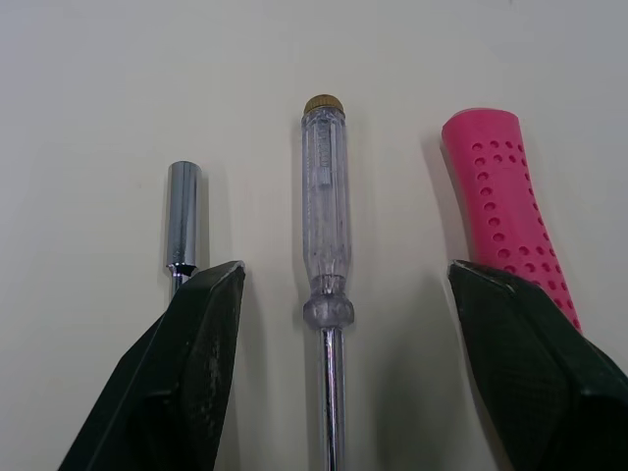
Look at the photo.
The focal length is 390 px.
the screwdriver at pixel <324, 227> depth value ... 4.1 inches
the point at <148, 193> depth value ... 4.5 inches
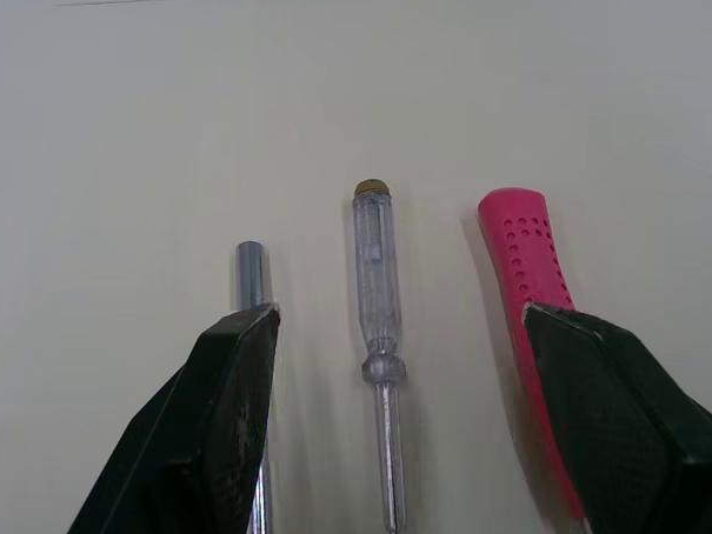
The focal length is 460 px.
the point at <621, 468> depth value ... 2.6 inches
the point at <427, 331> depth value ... 5.7 inches
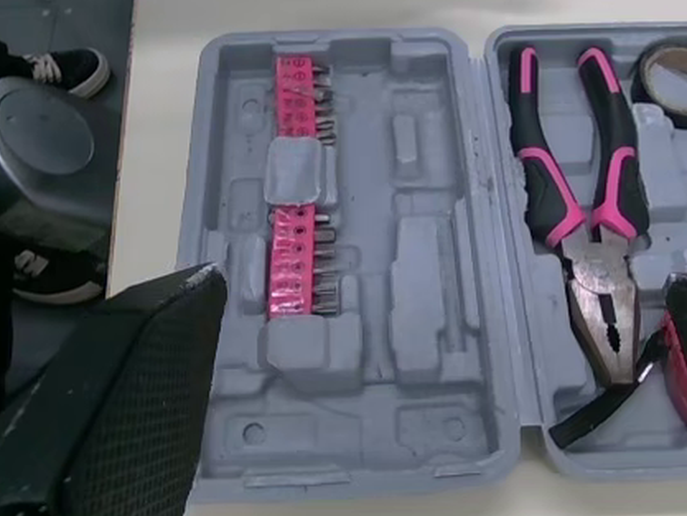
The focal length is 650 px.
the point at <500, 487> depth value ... 8.6 inches
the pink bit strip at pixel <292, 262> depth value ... 9.5 inches
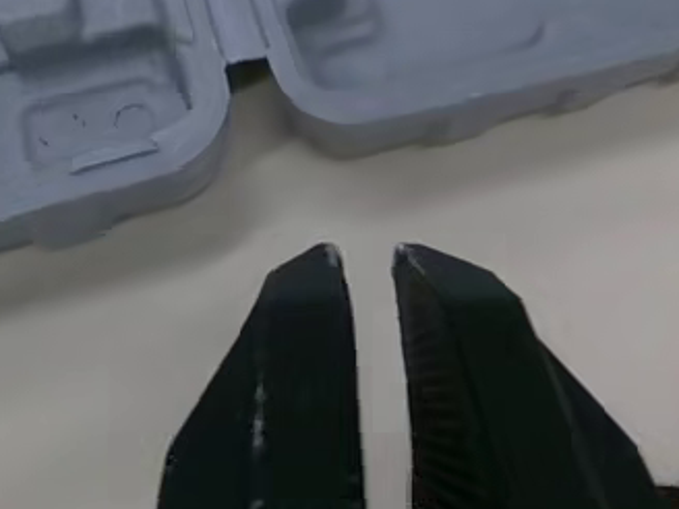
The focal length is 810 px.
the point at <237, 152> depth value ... 5.9 inches
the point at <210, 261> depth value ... 5.6 inches
